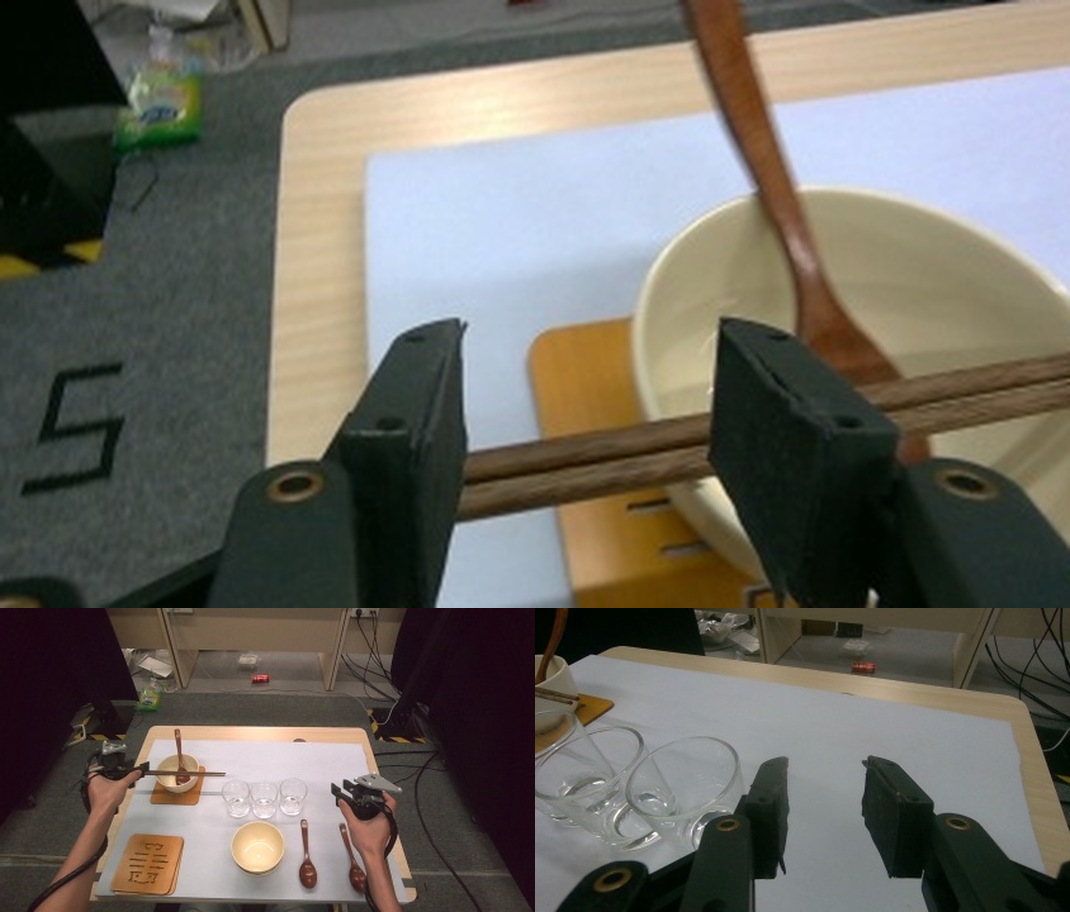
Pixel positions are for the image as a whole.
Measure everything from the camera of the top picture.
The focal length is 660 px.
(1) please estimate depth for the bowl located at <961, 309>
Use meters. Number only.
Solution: 0.198
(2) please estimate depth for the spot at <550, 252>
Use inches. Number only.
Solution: 10.9
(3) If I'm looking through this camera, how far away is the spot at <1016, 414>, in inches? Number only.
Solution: 5.9
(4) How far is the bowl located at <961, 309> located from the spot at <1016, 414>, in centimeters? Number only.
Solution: 5.6
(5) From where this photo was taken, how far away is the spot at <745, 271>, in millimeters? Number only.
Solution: 209
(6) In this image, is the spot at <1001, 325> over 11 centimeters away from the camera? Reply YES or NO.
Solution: YES
